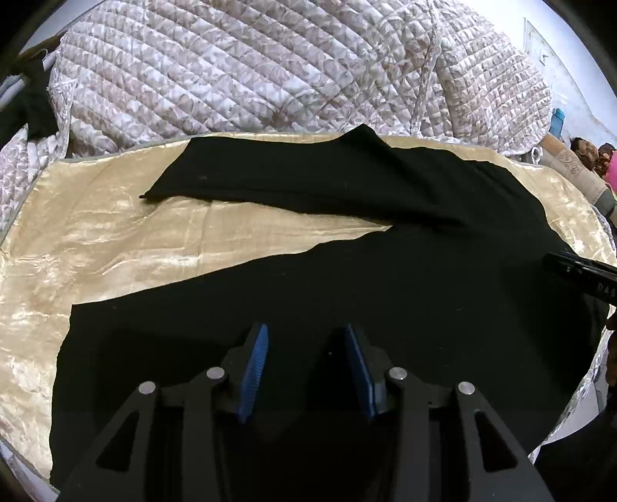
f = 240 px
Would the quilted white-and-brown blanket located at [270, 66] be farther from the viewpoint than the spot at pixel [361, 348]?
Yep
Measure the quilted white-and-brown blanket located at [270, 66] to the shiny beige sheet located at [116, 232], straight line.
0.364 m
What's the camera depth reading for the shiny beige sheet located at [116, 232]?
0.196 m
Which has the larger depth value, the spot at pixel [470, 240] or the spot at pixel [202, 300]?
The spot at pixel [470, 240]
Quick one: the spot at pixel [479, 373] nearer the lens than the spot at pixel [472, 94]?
Yep
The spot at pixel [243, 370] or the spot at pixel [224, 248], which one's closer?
The spot at pixel [243, 370]
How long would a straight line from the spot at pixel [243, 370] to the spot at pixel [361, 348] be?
0.049 m
